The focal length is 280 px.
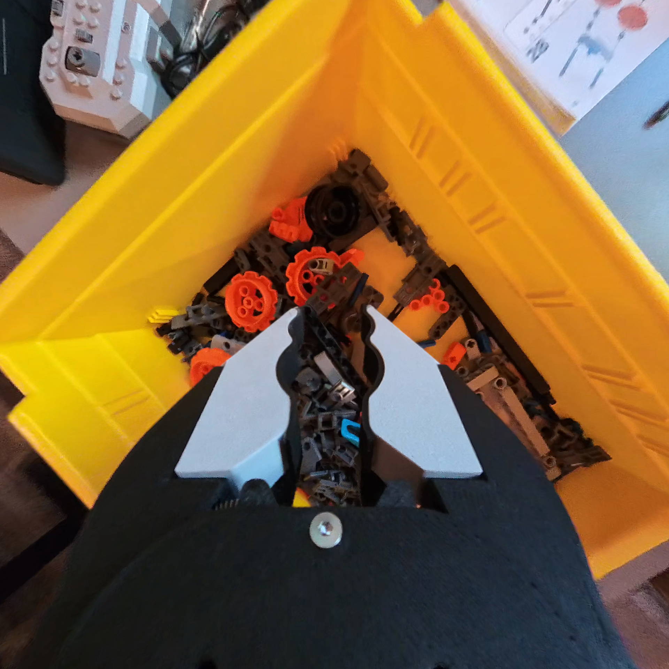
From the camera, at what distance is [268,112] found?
0.115m

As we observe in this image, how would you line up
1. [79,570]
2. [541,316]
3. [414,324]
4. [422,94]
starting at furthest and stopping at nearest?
[414,324] → [541,316] → [422,94] → [79,570]

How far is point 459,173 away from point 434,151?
1.5 centimetres

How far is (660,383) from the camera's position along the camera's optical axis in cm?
11.1

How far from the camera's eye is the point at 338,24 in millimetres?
103

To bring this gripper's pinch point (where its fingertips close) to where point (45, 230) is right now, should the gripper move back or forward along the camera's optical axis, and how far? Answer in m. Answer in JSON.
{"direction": "forward", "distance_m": 0.054}

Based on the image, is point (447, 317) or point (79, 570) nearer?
point (79, 570)

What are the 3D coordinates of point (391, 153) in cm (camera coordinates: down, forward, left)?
(-9.9, 15.3, -3.1)

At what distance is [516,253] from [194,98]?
139 millimetres

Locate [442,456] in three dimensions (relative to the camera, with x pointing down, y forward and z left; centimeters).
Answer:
(2.9, 6.6, -2.5)

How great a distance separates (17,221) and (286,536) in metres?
0.300

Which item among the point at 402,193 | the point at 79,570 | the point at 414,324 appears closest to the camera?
the point at 79,570

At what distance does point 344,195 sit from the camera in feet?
0.543

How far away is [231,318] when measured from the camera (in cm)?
20.1

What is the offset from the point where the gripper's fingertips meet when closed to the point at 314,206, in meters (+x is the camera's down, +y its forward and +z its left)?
(-0.058, 0.005, 0.010)

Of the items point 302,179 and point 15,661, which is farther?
point 15,661

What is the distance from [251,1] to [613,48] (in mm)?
220

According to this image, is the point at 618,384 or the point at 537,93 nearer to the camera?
the point at 618,384

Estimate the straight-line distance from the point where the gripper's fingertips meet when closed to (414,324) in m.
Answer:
0.070

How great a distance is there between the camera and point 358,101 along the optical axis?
0.144 metres

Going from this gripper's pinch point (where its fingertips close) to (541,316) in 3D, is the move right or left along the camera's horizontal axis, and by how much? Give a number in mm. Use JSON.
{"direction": "right", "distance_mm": 104}

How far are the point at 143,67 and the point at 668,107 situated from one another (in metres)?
0.310

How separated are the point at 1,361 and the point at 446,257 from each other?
0.228 metres

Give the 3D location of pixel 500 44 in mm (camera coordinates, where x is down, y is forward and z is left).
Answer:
(-177, 172, -102)

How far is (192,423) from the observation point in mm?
75

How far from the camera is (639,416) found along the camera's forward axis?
13.1cm

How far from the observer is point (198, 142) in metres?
0.105
